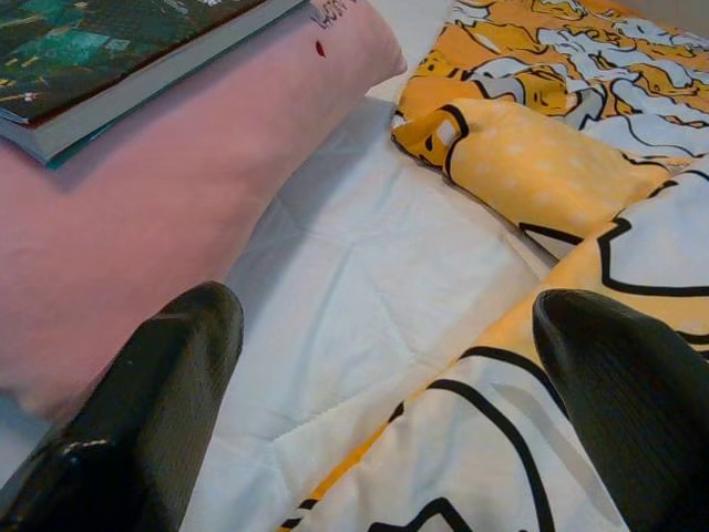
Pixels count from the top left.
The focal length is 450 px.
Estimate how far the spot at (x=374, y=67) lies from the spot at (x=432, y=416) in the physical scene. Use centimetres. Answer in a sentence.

Measured in 3D, the distance from the spot at (x=432, y=416) to the spot at (x=374, y=67) is 23.0 cm.

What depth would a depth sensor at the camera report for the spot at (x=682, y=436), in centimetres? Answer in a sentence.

In this image, the depth of the spot at (x=682, y=436) is roughly 6.1 cm.

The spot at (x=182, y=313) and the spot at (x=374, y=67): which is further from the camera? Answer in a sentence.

When the spot at (x=182, y=313) and the spot at (x=374, y=67) are compared by camera distance, the farther is the spot at (x=374, y=67).

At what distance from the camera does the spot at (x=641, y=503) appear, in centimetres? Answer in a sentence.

From the viewpoint of this photo, the spot at (x=641, y=503) is 6.9 cm away.

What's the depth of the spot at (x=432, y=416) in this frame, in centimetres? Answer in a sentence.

The depth of the spot at (x=432, y=416) is 20.0 cm.

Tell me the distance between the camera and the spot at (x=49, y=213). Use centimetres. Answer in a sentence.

In camera coordinates, the spot at (x=49, y=213) has a depth of 14.8 cm.

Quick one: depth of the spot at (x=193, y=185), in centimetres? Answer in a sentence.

The distance between the lens and the spot at (x=193, y=185) is 18.7 cm.

